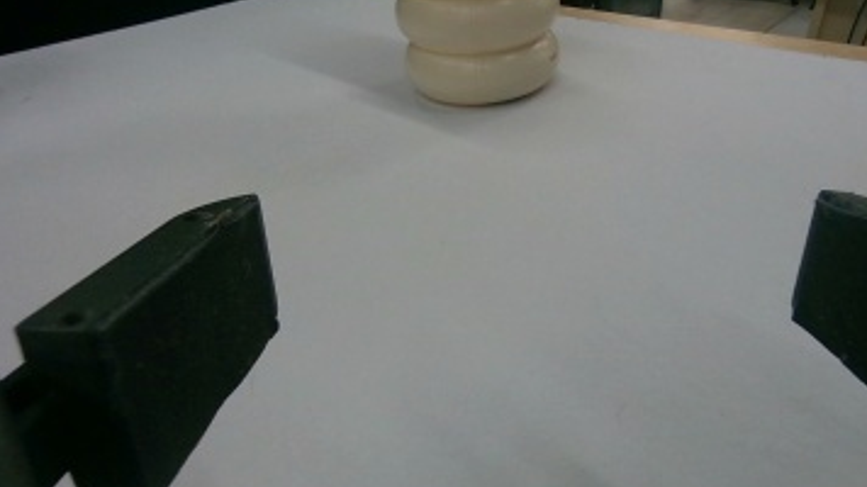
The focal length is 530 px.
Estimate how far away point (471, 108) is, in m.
0.334
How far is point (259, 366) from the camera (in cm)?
17.4
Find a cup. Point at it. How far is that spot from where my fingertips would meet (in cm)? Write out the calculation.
Where the fingertips would meet: pixel (537, 251), depth ≈ 11.2 cm
Cup: pixel (478, 15), depth ≈ 29.9 cm
Forward = object depth - fingertip depth = 29.9 - 11.2 = 18.7 cm
Right of the fingertips ≈ -1.9 cm
Down from the fingertips ≈ -12.2 cm
Distance = √(forward² + right² + down²) = √(18.7² + (-1.9)² + (-12.2)²) = 22.4 cm
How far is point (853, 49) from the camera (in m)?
0.420
